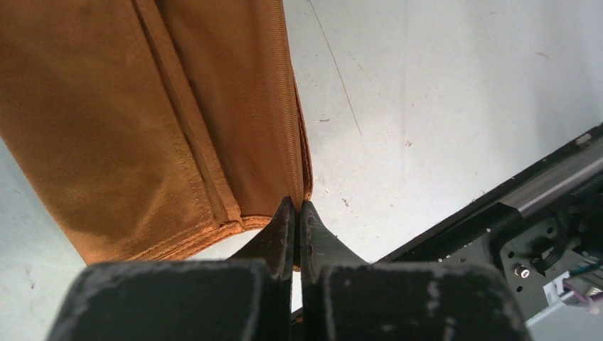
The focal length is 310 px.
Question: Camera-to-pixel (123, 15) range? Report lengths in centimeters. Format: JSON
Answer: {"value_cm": 15.0}

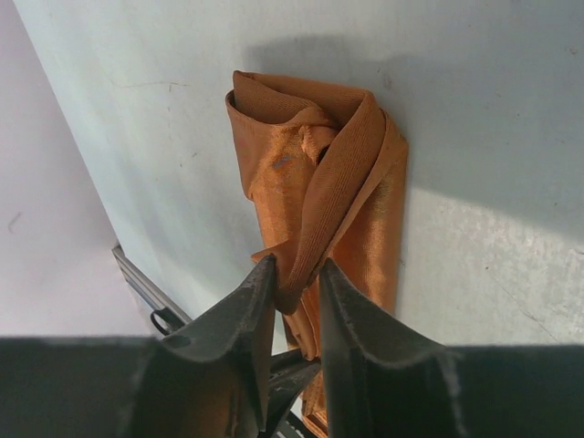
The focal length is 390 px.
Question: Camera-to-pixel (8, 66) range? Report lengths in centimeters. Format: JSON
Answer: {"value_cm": 55.1}

